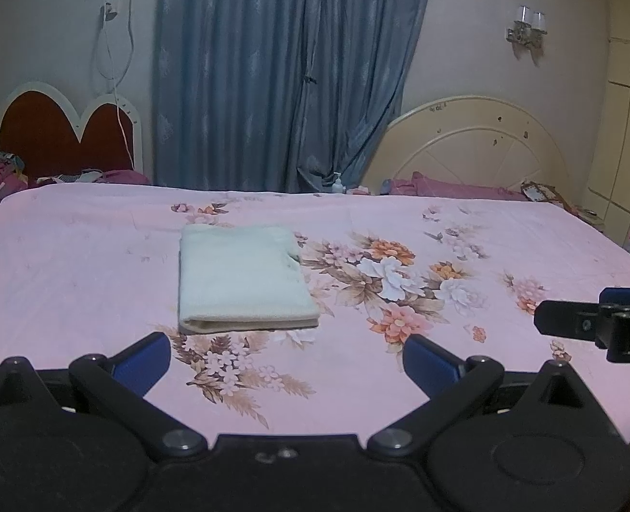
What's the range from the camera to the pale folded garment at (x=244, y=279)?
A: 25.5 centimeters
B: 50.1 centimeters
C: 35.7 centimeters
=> B
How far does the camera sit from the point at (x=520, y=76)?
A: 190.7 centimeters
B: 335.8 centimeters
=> A
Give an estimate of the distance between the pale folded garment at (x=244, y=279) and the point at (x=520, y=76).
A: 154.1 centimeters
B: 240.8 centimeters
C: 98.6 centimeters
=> B
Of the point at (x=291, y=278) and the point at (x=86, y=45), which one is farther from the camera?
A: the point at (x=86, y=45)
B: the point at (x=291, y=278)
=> A
